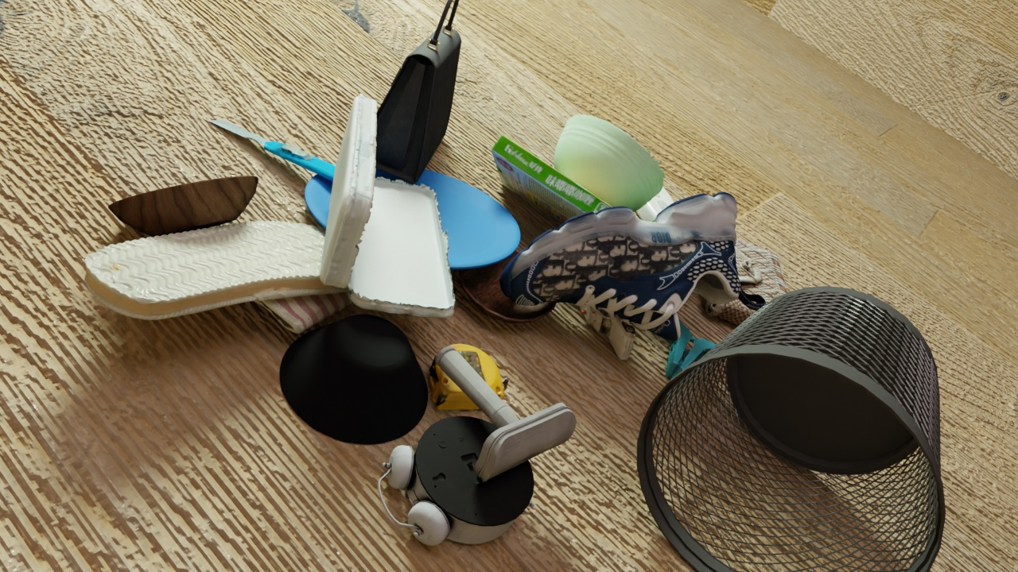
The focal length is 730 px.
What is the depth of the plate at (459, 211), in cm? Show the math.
Opposite edges: (308, 180), (517, 248)
Real span parallel to the image plane ~ 22.8 cm
Apparent span = sqrt((517 - 308)**2 + (248 - 180)**2) = 220 px
Depth = focal length * real span / apparent span = 730 * 22.8 / 220 = 75.7 cm
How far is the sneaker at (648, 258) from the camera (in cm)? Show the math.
Opposite edges: (502, 291), (735, 258)
Real span parallel to the image plane ~ 23.5 cm
Apparent span = sqrt((735 - 502)**2 + (291 - 258)**2) = 235 px
Depth = focal length * real span / apparent span = 730 * 23.5 / 235 = 73.0 cm
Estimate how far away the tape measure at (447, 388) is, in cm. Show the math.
Opposite edges: (428, 377), (502, 377)
Real span parallel to the image plane ~ 6.5 cm
Apparent span = 502 - 428 = 74 px
Depth = focal length * real span / apparent span = 730 * 6.5 / 74 = 64.1 cm
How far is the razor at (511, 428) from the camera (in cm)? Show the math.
Opposite edges: (447, 346), (495, 477)
Real span parallel to the image plane ~ 10.9 cm
Apparent span = sqrt((495 - 447)**2 + (477 - 346)**2) = 140 px
Depth = focal length * real span / apparent span = 730 * 10.9 / 140 = 56.8 cm
